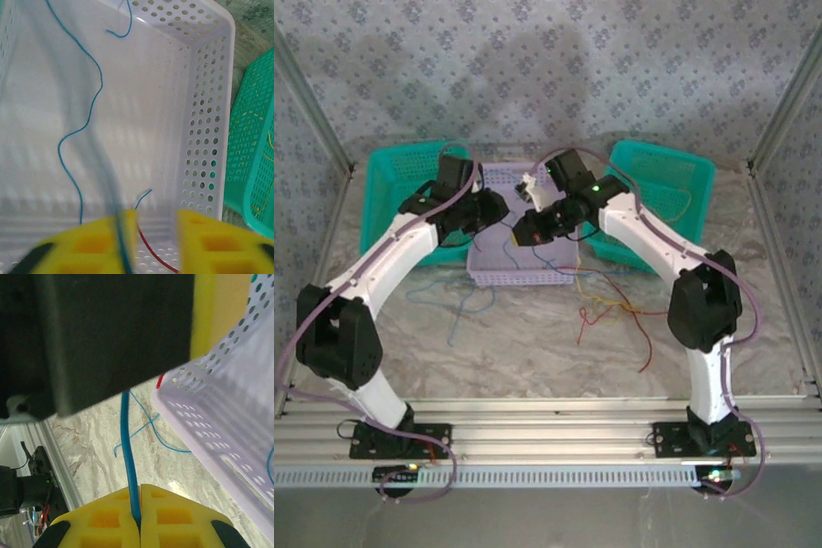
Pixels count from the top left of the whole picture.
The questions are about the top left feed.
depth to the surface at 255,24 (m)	0.443
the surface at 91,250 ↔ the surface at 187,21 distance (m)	0.322
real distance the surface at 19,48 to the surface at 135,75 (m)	0.138
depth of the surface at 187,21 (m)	0.310
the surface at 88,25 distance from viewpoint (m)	0.282
